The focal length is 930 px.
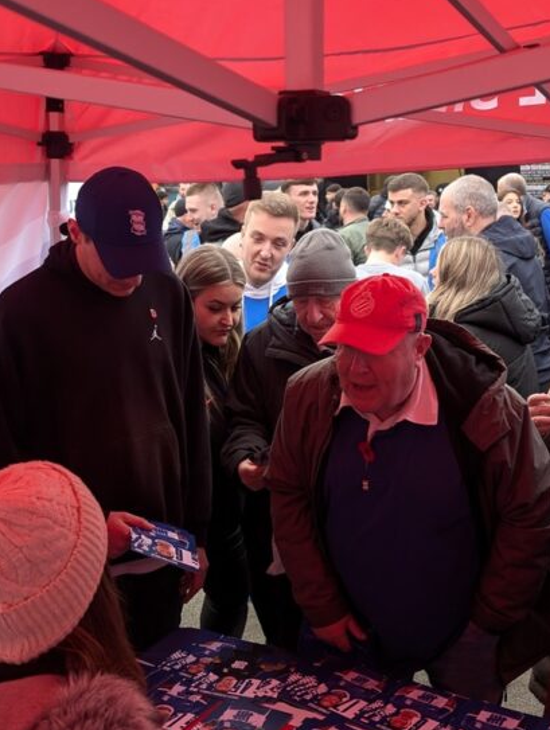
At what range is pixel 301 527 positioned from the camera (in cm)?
248

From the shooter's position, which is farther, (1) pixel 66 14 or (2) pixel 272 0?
(2) pixel 272 0

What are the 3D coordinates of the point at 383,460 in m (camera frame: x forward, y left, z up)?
(2.30, -0.27, -0.24)

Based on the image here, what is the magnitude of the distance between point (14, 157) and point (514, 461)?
6.88ft

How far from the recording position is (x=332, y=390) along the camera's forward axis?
2.39 m

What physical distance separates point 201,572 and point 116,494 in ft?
1.29

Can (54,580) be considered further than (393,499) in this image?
No

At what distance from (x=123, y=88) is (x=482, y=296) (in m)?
2.11

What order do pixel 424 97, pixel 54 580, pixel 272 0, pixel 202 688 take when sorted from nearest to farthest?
1. pixel 54 580
2. pixel 424 97
3. pixel 202 688
4. pixel 272 0

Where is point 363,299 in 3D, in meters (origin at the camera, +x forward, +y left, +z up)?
(2.16, -0.20, 0.15)

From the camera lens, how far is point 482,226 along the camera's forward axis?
16.1 feet

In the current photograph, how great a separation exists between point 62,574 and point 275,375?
212 cm

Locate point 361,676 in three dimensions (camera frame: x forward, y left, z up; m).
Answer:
(2.20, -0.21, -0.75)

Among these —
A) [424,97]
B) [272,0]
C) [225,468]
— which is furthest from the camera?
[225,468]

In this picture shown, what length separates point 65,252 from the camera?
2.55 metres

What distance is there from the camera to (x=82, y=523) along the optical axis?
1134mm

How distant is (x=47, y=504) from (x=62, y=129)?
8.57 ft

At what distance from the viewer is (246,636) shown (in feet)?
14.5

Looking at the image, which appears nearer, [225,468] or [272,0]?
[272,0]

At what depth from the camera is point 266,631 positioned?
3548 millimetres

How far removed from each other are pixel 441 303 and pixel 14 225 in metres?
1.74

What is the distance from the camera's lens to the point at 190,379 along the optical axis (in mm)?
2830

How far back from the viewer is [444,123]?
2.89 metres
